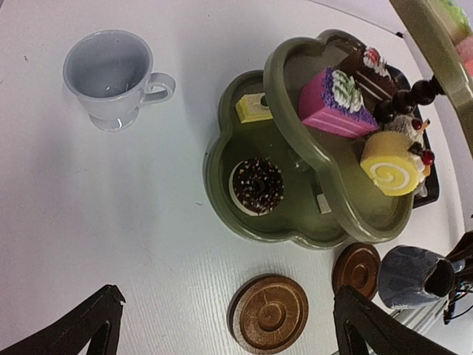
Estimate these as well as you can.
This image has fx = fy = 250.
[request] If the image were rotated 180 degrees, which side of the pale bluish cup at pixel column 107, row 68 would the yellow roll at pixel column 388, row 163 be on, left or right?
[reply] left
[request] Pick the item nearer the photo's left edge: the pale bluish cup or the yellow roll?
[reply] the pale bluish cup
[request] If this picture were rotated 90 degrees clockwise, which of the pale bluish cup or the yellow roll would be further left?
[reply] the yellow roll
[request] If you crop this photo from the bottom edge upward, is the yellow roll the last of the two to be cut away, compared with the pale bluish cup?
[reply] no
